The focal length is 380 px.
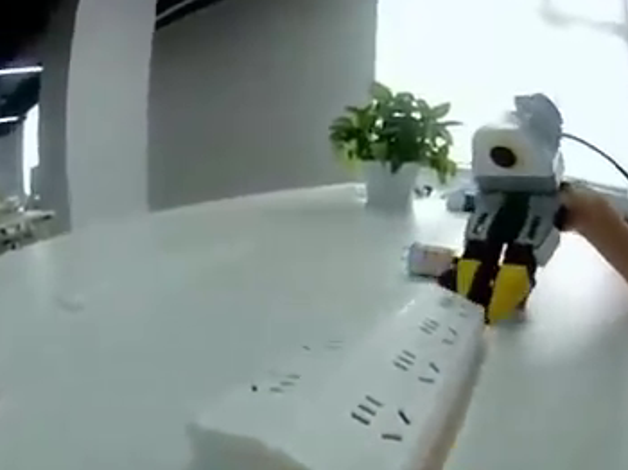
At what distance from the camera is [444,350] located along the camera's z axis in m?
0.188

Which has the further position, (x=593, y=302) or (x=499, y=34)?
(x=499, y=34)

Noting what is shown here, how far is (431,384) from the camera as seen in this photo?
0.523 feet

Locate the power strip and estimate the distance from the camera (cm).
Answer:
(365,400), 14.1 cm

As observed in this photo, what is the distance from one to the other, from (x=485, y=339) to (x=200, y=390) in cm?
19.6

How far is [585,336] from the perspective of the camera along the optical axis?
0.245m

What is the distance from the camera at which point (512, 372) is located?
20.2 cm

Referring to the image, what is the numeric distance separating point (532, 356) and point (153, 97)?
3.905 meters

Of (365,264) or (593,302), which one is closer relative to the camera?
(593,302)

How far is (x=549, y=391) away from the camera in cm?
17.7

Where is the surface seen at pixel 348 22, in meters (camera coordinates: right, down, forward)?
(0.211, -1.535, 2.392)

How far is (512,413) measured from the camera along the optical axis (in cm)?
16.1

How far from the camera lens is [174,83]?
10.544 feet

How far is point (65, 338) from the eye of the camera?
24.3 cm

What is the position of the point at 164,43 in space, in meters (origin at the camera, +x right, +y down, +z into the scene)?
(-1.488, -1.959, 3.226)

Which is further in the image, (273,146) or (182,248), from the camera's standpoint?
(273,146)

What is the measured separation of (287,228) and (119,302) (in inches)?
15.07

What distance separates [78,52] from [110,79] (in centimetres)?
39.1
